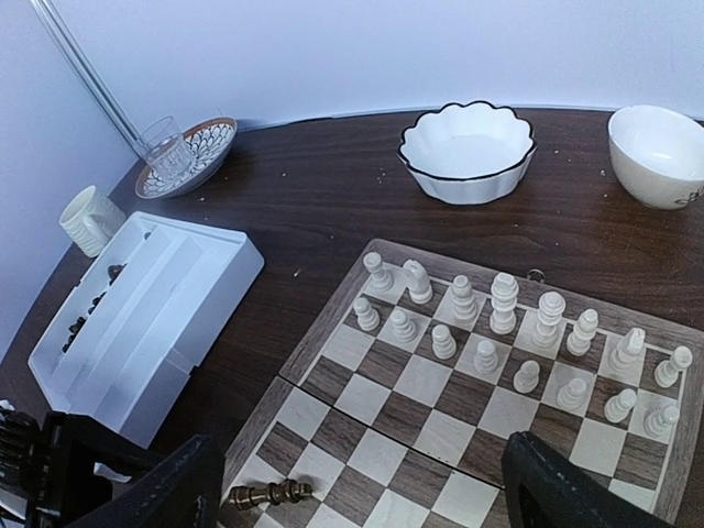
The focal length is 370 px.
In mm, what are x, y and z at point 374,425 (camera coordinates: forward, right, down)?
(224, 11, 105)

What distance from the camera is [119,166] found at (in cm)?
75.6

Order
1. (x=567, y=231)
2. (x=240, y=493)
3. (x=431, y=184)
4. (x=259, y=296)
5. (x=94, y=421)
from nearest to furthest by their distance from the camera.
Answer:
(x=94, y=421), (x=240, y=493), (x=567, y=231), (x=431, y=184), (x=259, y=296)

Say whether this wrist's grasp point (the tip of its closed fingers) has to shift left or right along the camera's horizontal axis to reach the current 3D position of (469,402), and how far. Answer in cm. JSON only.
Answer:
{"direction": "right", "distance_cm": 6.8}

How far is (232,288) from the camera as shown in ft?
1.144

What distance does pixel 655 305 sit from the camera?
0.746 ft

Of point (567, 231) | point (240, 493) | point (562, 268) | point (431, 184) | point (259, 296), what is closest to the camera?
point (240, 493)

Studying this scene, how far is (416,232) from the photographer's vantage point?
0.349 meters

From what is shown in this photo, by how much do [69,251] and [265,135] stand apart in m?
0.466

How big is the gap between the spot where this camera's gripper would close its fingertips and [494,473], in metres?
0.137

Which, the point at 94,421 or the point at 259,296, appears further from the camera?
the point at 259,296

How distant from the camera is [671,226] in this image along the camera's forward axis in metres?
0.261

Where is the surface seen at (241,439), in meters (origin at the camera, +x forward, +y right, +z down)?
(0.243, -0.085, 0.130)

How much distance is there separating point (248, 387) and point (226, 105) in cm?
53.7

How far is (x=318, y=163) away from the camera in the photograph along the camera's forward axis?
1.561 ft

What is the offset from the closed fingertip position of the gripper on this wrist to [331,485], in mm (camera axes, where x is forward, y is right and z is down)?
(114, -18, 87)

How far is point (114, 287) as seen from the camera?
40.4cm

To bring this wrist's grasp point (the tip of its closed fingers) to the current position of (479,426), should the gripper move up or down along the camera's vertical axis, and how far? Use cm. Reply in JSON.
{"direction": "down", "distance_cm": 4.6}

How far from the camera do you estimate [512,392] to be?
0.210m

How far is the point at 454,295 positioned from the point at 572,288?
11.3 centimetres

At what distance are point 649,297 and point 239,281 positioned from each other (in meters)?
0.369

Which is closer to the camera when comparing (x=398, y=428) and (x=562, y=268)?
(x=398, y=428)

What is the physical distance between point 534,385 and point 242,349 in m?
0.247

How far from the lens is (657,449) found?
0.498ft

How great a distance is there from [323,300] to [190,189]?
34.4cm

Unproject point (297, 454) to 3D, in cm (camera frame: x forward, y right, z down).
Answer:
(22.5, -4.0, 13.0)

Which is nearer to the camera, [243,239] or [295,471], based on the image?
[295,471]
